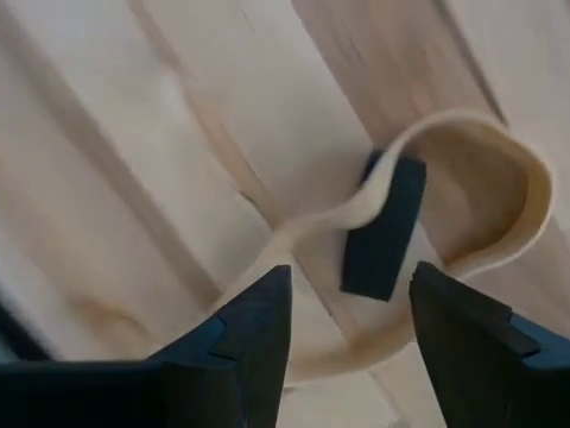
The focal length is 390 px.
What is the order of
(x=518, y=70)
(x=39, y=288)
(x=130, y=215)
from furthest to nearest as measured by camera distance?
(x=39, y=288), (x=130, y=215), (x=518, y=70)

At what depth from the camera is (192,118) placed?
150 mm

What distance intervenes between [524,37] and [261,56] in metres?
0.089

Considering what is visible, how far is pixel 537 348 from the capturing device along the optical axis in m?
0.058

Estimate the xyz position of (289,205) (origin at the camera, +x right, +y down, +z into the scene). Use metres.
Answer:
(0.002, -0.004, 0.154)

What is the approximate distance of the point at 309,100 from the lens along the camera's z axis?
0.140 meters

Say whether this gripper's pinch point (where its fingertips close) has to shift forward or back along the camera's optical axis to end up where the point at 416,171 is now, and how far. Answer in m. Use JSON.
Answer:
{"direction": "forward", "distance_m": 0.024}

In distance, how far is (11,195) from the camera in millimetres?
176

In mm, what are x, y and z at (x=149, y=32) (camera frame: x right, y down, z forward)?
(-49, -66, 144)

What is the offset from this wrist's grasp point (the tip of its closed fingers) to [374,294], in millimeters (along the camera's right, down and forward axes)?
(14, 13, 39)

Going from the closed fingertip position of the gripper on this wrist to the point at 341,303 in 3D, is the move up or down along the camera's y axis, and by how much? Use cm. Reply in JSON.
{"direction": "down", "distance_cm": 1.9}

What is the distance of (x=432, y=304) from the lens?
0.279 feet

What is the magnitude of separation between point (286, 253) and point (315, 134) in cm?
4.9

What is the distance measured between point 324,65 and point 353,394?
0.142 meters

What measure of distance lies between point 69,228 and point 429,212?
0.152m

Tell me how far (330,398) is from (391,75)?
14.4cm

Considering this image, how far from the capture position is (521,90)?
12.5 cm

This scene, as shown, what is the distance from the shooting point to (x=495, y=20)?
0.396ft

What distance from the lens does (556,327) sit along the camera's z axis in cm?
14.8

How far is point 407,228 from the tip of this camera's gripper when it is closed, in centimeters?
4.0

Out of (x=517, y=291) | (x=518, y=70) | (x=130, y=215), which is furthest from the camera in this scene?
(x=130, y=215)

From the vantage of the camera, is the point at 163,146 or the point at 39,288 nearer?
the point at 163,146

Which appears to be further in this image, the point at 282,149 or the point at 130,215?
the point at 130,215

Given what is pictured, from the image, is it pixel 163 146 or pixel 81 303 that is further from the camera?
pixel 81 303

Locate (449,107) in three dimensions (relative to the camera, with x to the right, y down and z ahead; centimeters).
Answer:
(5.9, -3.8, 13.2)

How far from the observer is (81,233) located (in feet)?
0.576

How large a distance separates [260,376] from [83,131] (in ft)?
0.437
